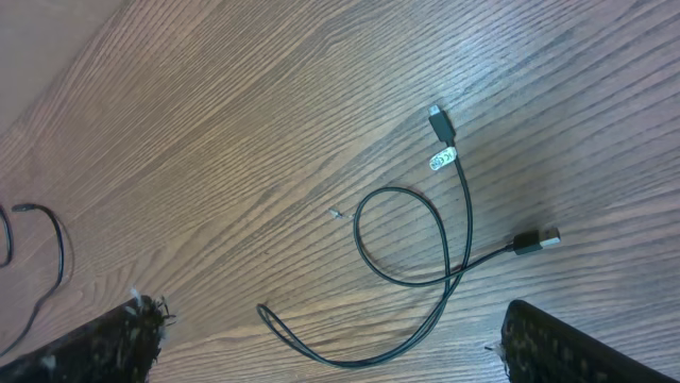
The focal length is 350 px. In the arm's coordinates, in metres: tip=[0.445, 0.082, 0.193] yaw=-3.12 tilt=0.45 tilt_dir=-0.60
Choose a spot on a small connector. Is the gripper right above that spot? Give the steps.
Small connector: pixel (532, 240)
Spot straight below the gripper: (428, 193)
Offset right in the picture ≈ 0.076 m
Offset up in the picture ≈ -0.029 m
Picture right, in the arm's axes = (cos(yaw), sin(yaw)) = (cos(-3.12), sin(-3.12)) = (-1.000, -0.022)
Picture up, in the arm's axes = (-sin(yaw), cos(yaw)) = (0.022, -1.000)
Move = offset right × picture right + offset up × picture up = 0.076 × (-1.000, -0.022) + (-0.029) × (0.022, -1.000) = (-0.077, 0.027) m
New position = tip + move = (0.445, 0.082) + (-0.077, 0.027) = (0.368, 0.109) m
Length of the move = √((-0.077)² + 0.027²) = 0.082 m
Lined up (within 0.02 m)? 0.082 ≥ 0.02, so no
